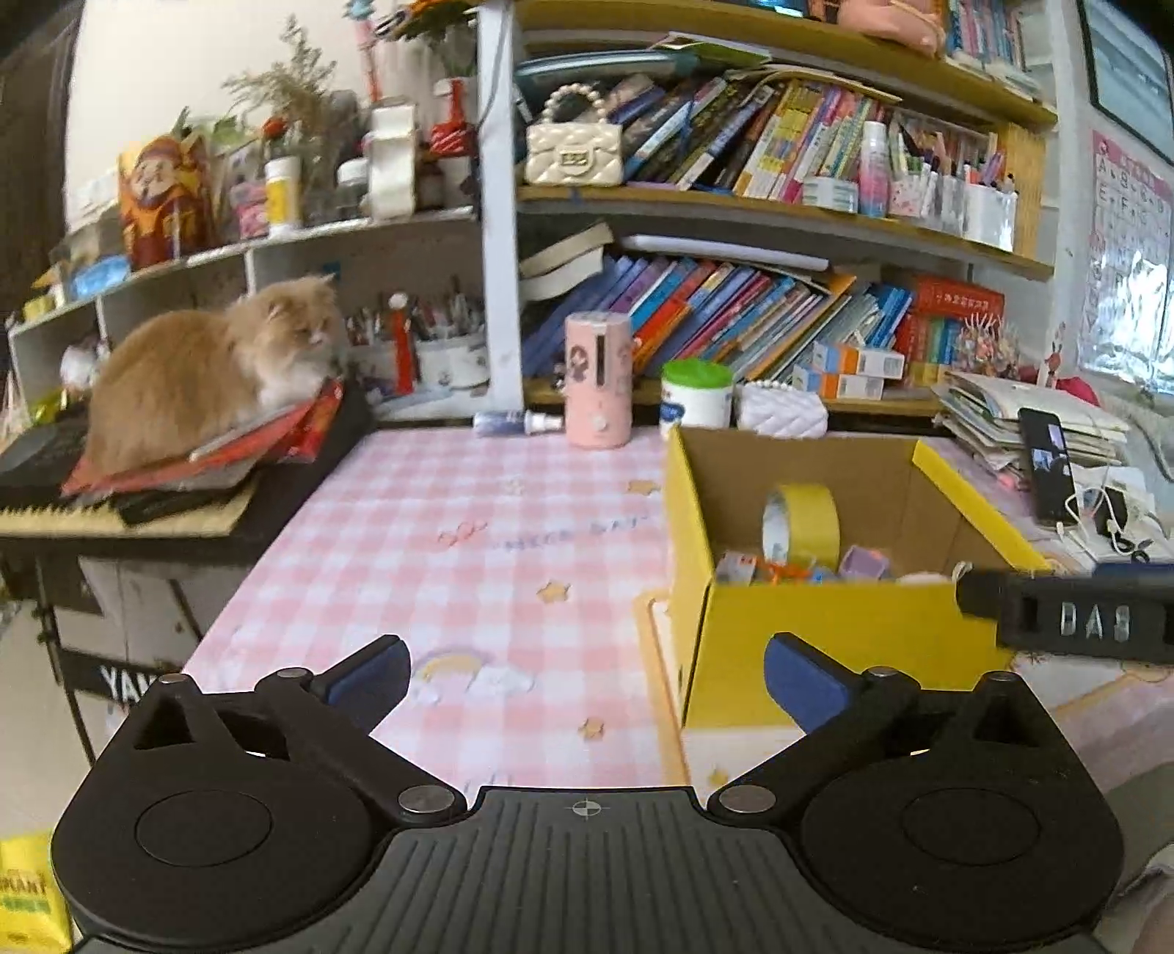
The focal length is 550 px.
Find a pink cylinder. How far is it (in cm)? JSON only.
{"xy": [597, 390], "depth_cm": 65.6}
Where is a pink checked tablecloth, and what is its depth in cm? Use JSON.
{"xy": [469, 544], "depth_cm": 50.6}
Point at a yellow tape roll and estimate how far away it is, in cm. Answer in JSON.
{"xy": [800, 524], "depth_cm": 39.8}
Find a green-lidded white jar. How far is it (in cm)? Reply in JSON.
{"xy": [697, 396], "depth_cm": 65.3}
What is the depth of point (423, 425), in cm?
78.9
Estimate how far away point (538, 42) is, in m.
0.57
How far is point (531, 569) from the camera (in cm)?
47.2
